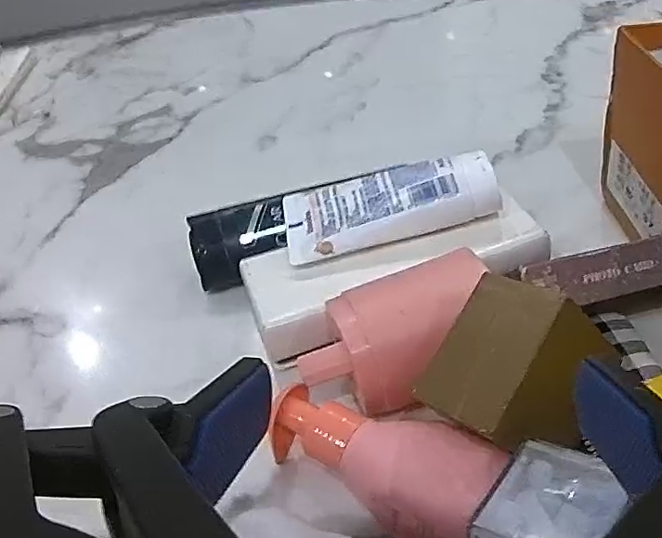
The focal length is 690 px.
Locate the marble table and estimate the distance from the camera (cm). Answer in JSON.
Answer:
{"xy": [271, 69], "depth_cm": 57.9}

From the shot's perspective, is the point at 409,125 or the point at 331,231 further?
the point at 409,125

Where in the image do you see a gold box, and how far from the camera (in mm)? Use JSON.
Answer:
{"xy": [512, 361], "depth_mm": 246}

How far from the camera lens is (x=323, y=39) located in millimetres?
609

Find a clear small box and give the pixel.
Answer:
(550, 510)

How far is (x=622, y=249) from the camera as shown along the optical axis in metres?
0.287

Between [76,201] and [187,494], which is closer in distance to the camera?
[187,494]

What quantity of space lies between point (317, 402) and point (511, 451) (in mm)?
102

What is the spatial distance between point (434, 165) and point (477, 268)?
8.0cm

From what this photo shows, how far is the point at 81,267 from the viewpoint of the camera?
41.7 centimetres

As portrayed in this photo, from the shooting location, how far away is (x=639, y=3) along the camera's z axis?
598mm

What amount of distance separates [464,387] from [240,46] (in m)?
0.463

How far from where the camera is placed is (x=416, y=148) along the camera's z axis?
459 mm

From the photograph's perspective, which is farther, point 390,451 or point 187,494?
point 390,451

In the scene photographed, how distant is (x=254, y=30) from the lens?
647 millimetres

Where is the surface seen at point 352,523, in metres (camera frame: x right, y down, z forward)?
(0.007, 0.104, 0.271)

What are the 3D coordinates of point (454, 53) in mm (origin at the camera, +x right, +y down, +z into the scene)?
(102, -181, 558)

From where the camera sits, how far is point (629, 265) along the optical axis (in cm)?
28.1

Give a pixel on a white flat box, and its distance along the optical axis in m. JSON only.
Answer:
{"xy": [280, 292], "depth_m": 0.335}

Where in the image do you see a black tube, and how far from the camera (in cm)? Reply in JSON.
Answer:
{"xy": [225, 236], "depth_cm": 37.0}

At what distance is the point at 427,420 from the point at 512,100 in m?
0.299

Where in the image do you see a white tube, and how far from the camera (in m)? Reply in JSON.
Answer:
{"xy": [392, 203], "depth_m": 0.343}

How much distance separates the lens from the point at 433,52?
563 millimetres
